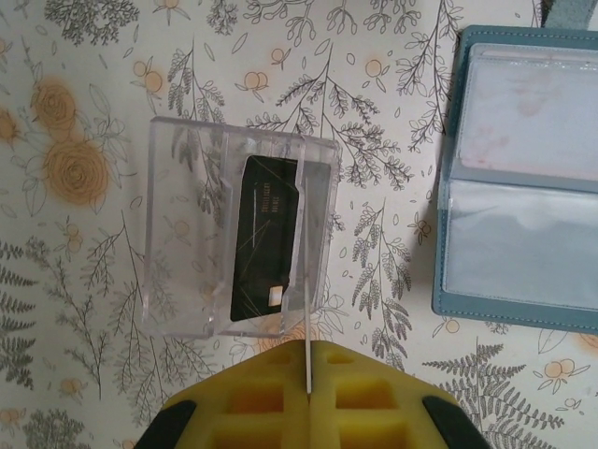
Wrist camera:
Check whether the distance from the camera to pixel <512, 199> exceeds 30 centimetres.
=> Nope
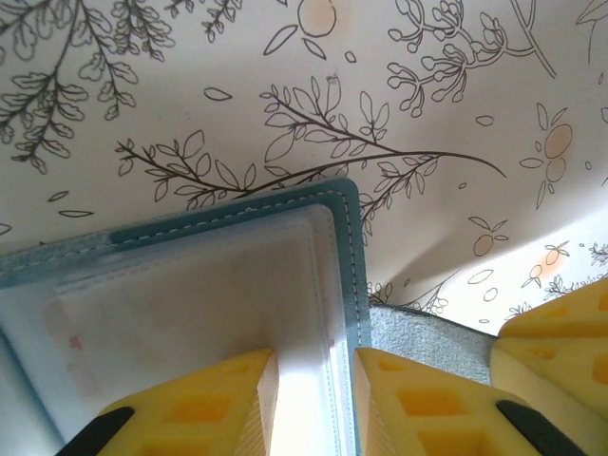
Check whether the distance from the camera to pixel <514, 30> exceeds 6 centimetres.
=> Yep
